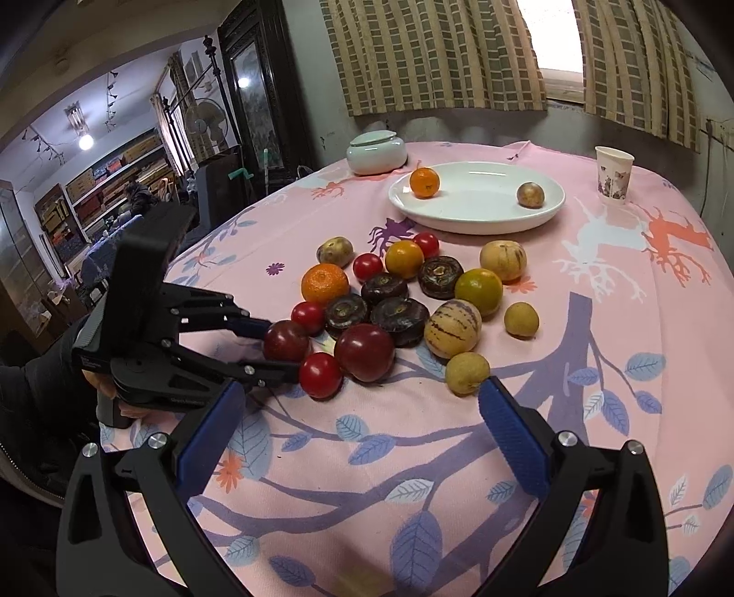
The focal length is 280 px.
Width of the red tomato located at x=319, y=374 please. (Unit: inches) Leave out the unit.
1.2
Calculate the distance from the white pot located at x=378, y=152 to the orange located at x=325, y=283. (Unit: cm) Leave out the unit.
42.0
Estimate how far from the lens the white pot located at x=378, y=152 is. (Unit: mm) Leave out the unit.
543
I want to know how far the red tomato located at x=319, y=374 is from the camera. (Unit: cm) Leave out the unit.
18.5
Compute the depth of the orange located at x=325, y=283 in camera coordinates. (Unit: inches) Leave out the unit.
10.1
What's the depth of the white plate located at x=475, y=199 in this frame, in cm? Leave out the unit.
37.3
